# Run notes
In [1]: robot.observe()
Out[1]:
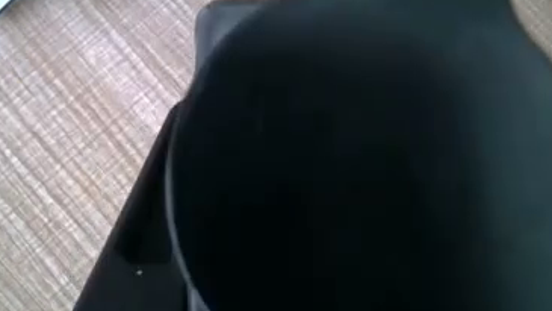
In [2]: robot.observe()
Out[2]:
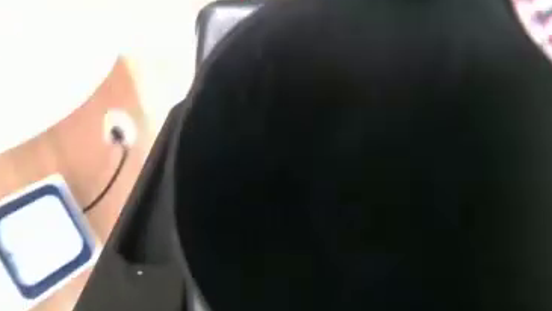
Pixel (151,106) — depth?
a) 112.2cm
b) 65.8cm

b) 65.8cm

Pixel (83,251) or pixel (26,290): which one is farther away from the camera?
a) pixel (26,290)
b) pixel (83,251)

b) pixel (83,251)

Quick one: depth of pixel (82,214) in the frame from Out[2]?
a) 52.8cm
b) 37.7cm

a) 52.8cm

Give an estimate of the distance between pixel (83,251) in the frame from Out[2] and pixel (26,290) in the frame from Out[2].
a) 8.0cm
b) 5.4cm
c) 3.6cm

a) 8.0cm

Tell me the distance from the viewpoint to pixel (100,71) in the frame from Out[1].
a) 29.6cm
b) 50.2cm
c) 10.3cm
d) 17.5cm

d) 17.5cm

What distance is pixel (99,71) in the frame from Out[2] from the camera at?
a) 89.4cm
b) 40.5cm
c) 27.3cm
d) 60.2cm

d) 60.2cm

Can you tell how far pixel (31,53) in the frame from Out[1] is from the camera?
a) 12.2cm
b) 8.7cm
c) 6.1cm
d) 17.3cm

d) 17.3cm

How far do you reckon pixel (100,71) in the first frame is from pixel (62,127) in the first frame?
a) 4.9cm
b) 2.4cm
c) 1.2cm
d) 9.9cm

b) 2.4cm

